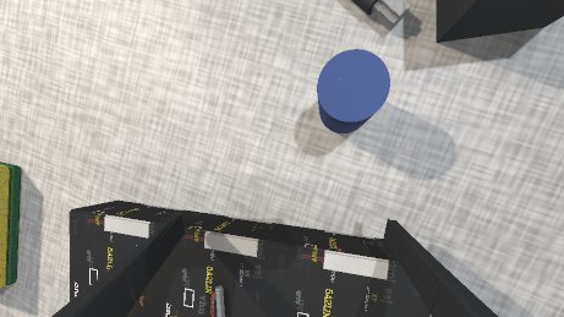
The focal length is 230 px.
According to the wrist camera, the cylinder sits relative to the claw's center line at 63 mm up.
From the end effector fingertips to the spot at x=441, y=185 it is 96 mm.
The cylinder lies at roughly 96 mm from the camera.
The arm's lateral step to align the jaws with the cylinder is 29 mm to the right.
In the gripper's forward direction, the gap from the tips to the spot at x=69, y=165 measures 68 mm.
